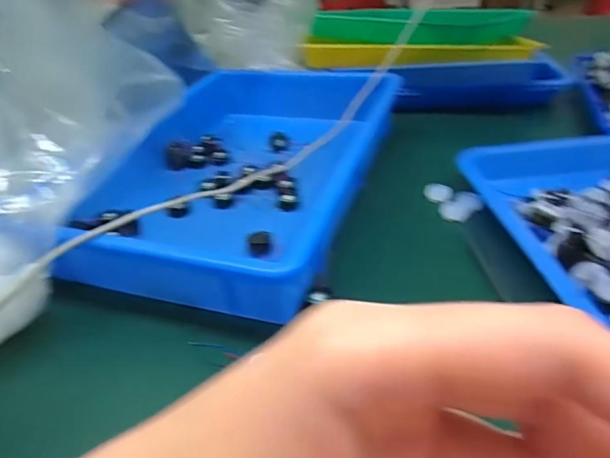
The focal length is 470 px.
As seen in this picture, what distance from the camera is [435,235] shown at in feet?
1.30

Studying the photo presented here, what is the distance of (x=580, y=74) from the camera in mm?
615

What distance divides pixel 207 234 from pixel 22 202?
0.17 m

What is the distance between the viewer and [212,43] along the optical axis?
62.5cm

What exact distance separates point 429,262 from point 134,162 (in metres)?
0.28

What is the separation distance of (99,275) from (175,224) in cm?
9.1

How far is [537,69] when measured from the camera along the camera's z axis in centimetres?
62.1

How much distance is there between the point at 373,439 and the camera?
8.5 centimetres

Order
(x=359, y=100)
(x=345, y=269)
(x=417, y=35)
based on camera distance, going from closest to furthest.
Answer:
1. (x=345, y=269)
2. (x=359, y=100)
3. (x=417, y=35)

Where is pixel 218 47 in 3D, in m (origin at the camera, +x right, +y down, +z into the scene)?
(-0.116, -0.245, 0.630)

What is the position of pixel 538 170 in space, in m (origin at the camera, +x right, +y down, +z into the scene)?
(0.210, -0.053, 0.421)

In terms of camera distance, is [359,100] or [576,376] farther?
[359,100]

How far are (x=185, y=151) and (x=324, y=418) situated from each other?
0.49m

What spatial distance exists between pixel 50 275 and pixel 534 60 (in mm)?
626

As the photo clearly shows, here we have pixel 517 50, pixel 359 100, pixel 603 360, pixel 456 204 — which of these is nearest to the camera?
pixel 603 360

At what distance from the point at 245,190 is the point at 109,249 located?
0.453 ft

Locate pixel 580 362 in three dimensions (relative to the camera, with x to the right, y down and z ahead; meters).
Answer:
(0.045, 0.022, 0.077)

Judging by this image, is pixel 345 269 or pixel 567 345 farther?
pixel 345 269

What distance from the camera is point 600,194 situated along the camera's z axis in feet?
1.23

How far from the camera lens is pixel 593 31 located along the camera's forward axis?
141.6 centimetres

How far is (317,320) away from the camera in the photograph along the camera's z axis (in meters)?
0.09

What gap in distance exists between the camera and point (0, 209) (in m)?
0.29

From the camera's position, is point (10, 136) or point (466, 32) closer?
point (10, 136)
